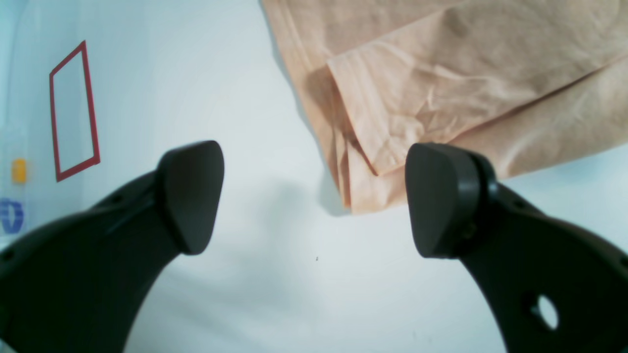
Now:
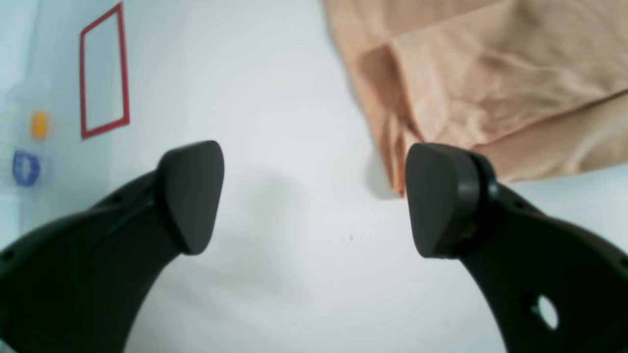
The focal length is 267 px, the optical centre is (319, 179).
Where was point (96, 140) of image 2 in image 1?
[70, 180]
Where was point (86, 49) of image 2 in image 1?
[55, 90]
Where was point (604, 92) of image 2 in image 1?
[535, 94]
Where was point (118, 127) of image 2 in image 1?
[90, 166]
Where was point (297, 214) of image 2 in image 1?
[260, 238]
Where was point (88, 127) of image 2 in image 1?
[62, 169]
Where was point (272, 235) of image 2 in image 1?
[238, 260]
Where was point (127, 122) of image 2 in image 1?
[98, 161]
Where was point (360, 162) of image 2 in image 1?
[313, 182]
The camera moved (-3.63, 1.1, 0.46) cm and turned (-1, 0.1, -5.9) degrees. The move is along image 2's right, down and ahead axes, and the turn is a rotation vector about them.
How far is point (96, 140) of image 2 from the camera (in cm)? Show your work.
In image 1: (70, 180)
Lens distortion: small
Corrected for the turn = (70, 180) rotated by (1, -0.1, 5.9) degrees = (70, 150)
Shift in x = 70 - 96 = -26 px
Pixels from centre = 70 - 319 = -249 px
Depth = (focal length * move right - pixels from centre * move ahead) / shift = (267 * (-3.63) - (-249) * 0.46) / (-26) = (-969.21 - (-114.54)) / (-26) = -854.67 / (-26) = 32.9 cm
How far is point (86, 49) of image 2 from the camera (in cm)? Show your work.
In image 1: (55, 90)
Lens distortion: small
Corrected for the turn = (55, 90) rotated by (1, -0.1, 5.9) degrees = (63, 58)
Shift in x = 63 - 86 = -23 px
Pixels from centre = 63 - 319 = -256 px
Depth = (focal length * move right - pixels from centre * move ahead) / shift = (267 * (-3.63) - (-256) * 0.46) / (-23) = (-969.21 - (-117.76)) / (-23) = -851.45 / (-23) = 37.0 cm
